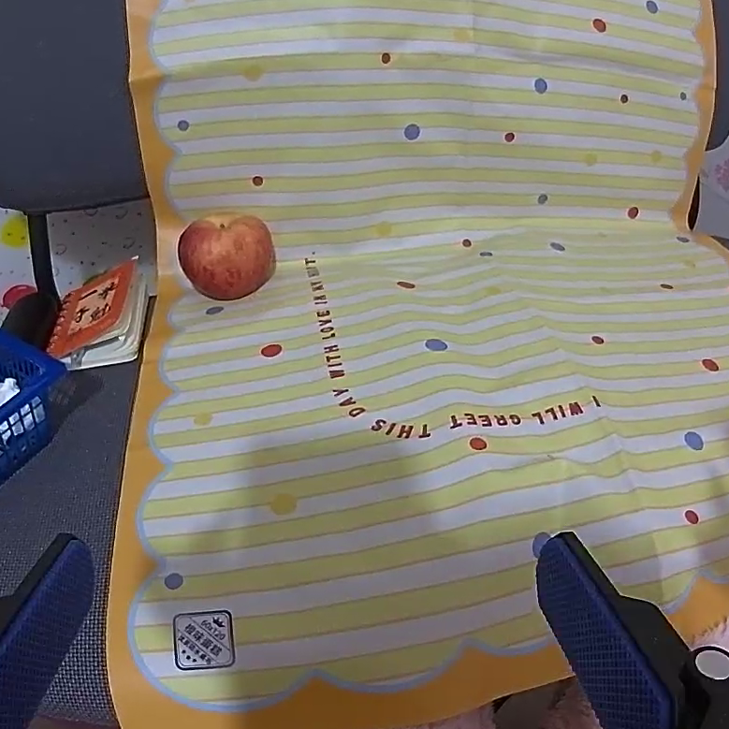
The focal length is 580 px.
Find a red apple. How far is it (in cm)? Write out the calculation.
Pixel: (225, 254)
Opposite edges: (178, 257), (274, 257)
Size in the image = 274 - 178 = 96 px
Actual size: about 7.9 cm
Distance from the camera = focal length * actual size / size in the image = 580 * 7.9 / 96 = 47.7 cm
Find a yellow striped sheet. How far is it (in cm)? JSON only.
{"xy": [459, 102], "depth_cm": 45.4}
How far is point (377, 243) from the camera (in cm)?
52.7
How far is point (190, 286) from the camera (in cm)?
50.3
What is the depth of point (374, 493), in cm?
30.5
